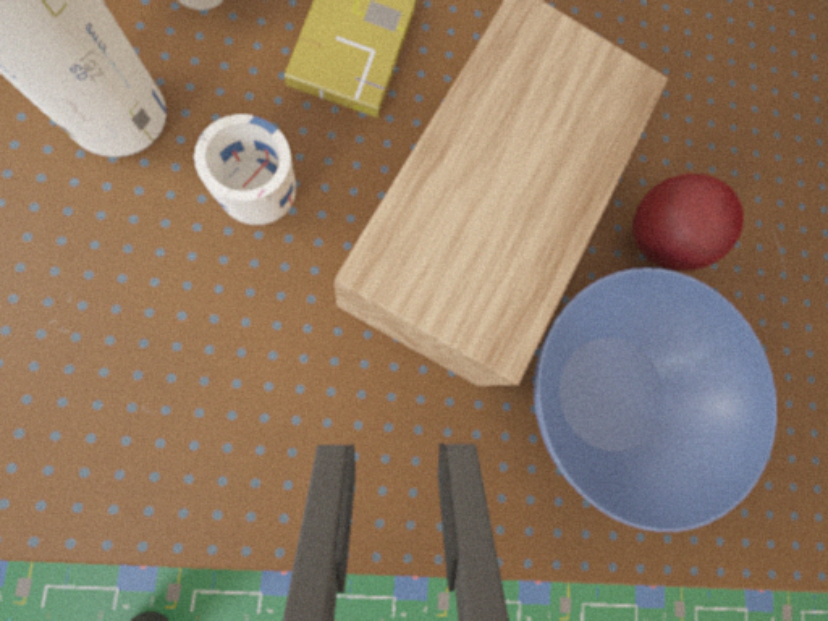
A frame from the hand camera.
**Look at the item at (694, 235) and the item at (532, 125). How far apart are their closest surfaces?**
Around 0.032 m.

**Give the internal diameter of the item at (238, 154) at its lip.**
Around 0.037 m.

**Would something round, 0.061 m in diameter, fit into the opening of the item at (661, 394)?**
Yes.

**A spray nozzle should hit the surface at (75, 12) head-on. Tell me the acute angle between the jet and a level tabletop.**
Around 0°.

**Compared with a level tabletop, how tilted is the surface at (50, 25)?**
Around 90°.

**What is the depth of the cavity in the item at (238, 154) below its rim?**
Around 0.036 m.

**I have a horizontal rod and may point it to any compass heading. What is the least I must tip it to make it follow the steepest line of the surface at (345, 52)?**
Around 0°.

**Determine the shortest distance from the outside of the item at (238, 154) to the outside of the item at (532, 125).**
Around 0.052 m.

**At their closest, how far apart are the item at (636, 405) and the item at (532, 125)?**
Around 0.010 m.

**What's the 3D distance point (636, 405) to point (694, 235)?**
Around 0.103 m.

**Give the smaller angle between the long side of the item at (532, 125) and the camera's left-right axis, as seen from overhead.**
Around 61°.

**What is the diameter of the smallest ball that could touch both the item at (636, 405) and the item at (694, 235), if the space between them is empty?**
Around 0.015 m.

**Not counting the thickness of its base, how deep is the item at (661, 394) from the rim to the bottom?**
Around 0.045 m.

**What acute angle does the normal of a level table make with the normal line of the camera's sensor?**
Around 12°.

